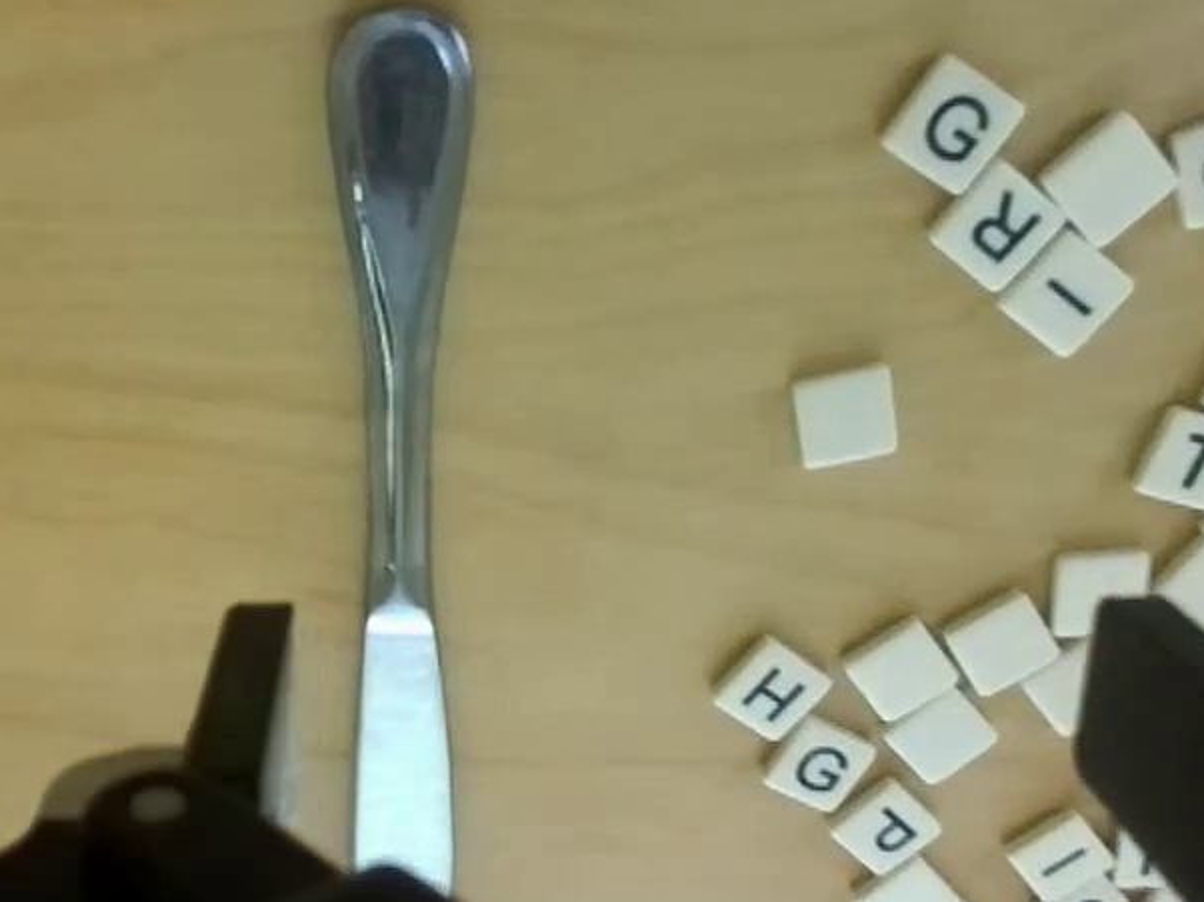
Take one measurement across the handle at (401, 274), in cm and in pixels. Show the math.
Physical span ≈ 11.6 cm
Opposite edges: (401, 9), (401, 597)
Span in the image = 597 − 9 = 588 px
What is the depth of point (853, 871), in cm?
33.9
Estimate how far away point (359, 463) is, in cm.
29.1
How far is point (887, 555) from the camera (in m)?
0.303
